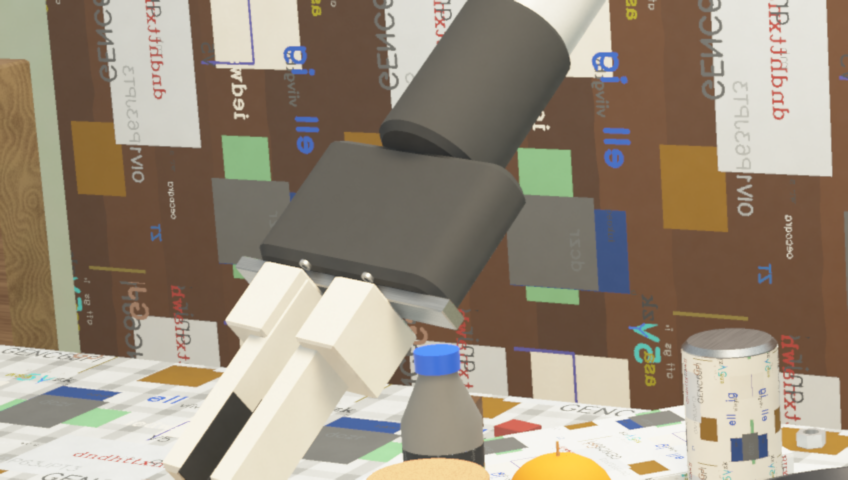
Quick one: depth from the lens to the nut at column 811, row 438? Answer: Approx. 1.93 metres.
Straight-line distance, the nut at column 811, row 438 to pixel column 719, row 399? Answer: Approx. 0.20 metres.
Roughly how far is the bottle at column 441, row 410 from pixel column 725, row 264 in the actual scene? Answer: Approx. 0.68 metres.
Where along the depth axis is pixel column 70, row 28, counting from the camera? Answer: Approx. 2.61 metres.
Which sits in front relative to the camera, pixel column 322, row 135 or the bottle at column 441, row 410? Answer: The bottle at column 441, row 410.
